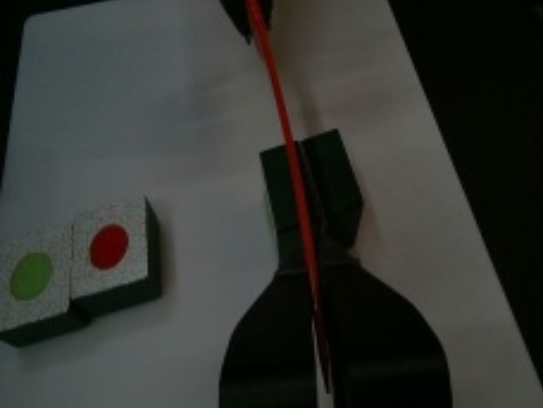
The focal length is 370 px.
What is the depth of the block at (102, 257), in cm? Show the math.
True span ≈ 3.9 cm
Edge pixels: (72, 257), (158, 257)
Apparent span = 158 - 72 = 86 px
Distance = focal length * true span / apparent span = 370 * 3.9 / 86 = 16.8 cm
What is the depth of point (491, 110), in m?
0.215
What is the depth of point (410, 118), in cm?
20.9
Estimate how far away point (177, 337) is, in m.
0.170
